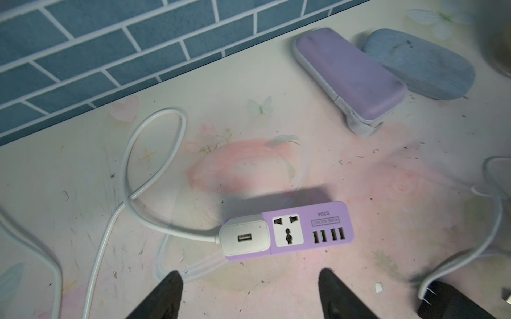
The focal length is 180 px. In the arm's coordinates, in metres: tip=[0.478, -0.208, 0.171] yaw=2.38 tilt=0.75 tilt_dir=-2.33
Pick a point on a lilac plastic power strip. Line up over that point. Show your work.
Lilac plastic power strip: pixel (288, 231)
Where the gripper would land: (251, 246)
Gap right in the picture: about 0.045 m
Gap up in the picture: about 0.015 m
Picture right, in the arm's axes = (cos(yaw), sin(yaw)) = (cos(2.38), sin(2.38)) = (-0.724, 0.690)
Picture up, in the arm's axes = (-sin(yaw), cos(yaw)) = (-0.690, -0.724)
Move = gap right * picture right + gap up * picture up = 0.045 * (-0.724, 0.690) + 0.015 * (-0.690, -0.724) = (-0.043, 0.020) m
New position = tip + move = (0.478, -0.208) + (-0.043, 0.020) = (0.435, -0.188) m
Distance to move = sqrt((-0.043)^2 + 0.020^2) = 0.047 m
Lined up to begin with (within 0.02 m)? 0.047 >= 0.02, so no
